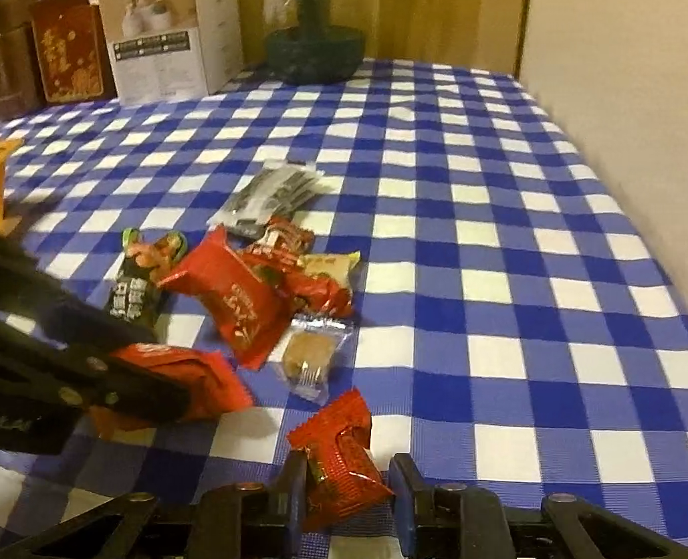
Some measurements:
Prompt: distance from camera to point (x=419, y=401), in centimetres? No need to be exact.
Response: The depth is 21 centimetres.

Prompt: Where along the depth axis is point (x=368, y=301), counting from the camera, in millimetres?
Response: 268 millimetres.

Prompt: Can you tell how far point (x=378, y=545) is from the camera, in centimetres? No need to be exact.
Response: Looks like 16 centimetres.

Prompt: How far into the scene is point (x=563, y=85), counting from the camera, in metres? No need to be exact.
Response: 0.50 metres.

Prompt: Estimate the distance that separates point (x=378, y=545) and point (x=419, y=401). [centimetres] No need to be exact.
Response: It's about 7 centimetres.

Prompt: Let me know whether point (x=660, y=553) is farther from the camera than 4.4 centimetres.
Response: yes

